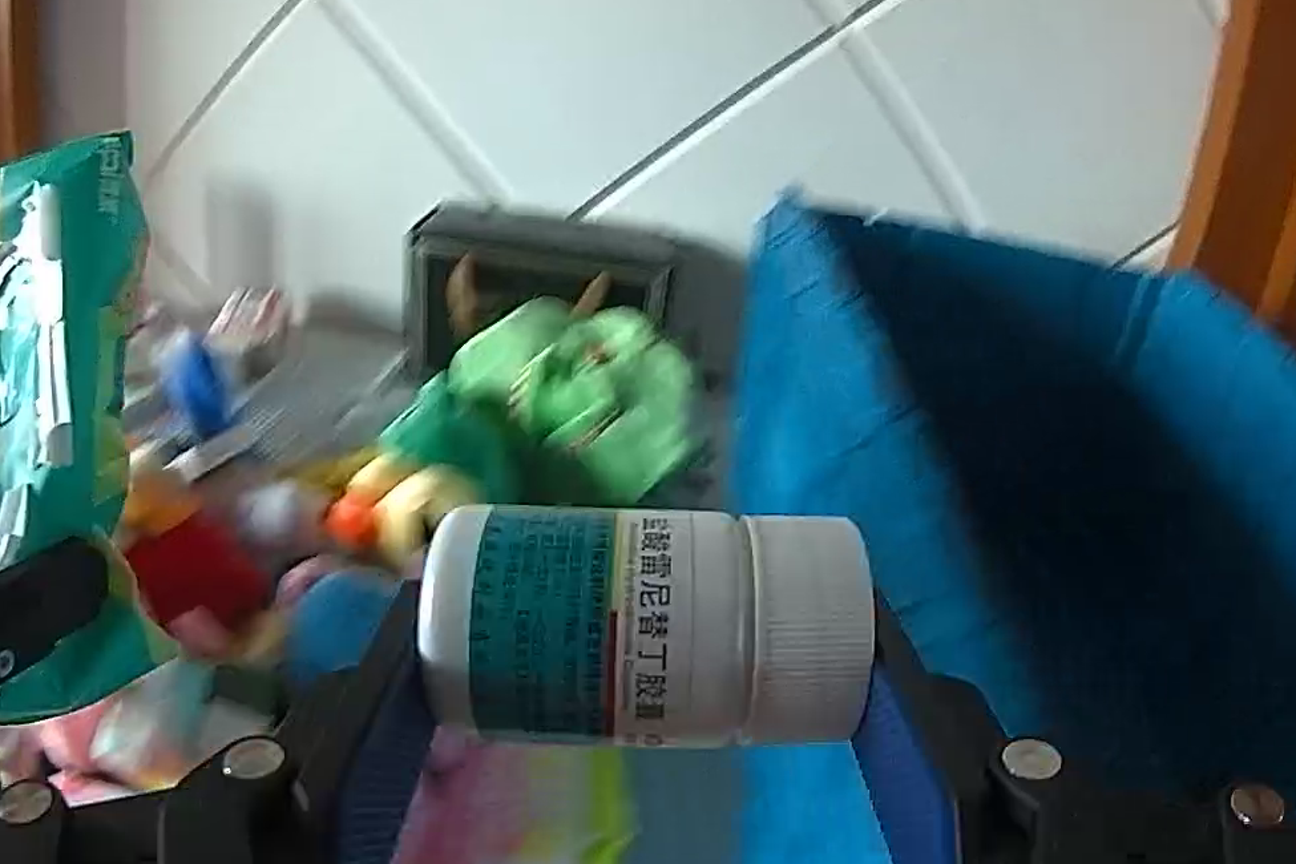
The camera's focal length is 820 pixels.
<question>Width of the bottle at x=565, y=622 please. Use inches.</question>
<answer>Around 1.2 in</answer>
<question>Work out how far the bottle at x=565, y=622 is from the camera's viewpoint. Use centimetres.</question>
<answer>Around 9.8 cm</answer>
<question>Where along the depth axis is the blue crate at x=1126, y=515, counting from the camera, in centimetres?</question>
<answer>Around 64.6 cm</answer>
